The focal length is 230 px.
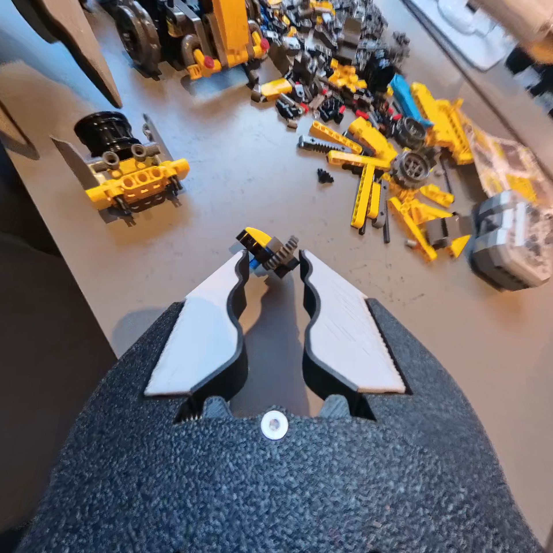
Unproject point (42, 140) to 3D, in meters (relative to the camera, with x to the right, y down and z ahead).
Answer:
(-0.152, -0.088, 0.151)

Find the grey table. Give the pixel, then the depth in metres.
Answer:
(239,185), 0.186 metres

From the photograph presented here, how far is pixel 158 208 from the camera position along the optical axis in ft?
0.525

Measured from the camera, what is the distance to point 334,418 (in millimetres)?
56

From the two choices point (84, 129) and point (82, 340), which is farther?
point (82, 340)

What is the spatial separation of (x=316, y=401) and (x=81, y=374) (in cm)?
18.7

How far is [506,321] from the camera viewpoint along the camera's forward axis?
0.229 m

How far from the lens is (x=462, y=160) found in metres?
0.269

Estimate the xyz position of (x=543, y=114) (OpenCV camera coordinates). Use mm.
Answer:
(495, -300, 430)

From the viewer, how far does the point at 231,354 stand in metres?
0.072

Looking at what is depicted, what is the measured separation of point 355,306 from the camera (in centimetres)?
9.2

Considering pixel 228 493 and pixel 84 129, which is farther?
pixel 84 129

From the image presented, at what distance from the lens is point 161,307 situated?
5.57 inches

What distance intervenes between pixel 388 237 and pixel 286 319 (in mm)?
125

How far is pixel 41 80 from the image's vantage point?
6.43 inches

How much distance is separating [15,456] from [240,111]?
31.6cm

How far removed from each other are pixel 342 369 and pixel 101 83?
0.214m

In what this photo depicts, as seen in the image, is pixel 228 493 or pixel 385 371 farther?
pixel 385 371
